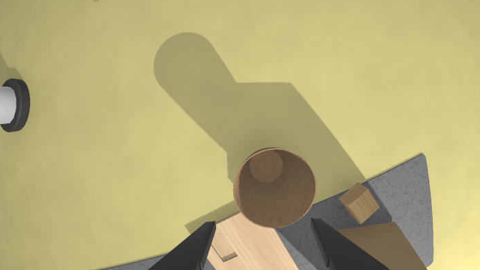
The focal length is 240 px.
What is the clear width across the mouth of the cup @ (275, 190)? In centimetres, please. 6.8
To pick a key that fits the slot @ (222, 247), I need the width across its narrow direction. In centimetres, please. 2.3
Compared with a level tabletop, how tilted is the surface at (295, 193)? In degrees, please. 82
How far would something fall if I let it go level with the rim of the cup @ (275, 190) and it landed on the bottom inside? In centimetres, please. 9.6
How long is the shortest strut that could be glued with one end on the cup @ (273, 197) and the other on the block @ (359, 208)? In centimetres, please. 7.8
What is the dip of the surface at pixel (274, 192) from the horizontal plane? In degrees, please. 81
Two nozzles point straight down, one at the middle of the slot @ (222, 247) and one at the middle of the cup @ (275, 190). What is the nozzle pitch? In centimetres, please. 12.2
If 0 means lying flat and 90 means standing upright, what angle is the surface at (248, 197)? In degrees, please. 82
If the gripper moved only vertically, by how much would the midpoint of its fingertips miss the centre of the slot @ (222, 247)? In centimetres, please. 11.8
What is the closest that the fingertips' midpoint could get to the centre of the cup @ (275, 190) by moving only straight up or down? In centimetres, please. 1.5
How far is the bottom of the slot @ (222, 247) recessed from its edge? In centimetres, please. 0.4
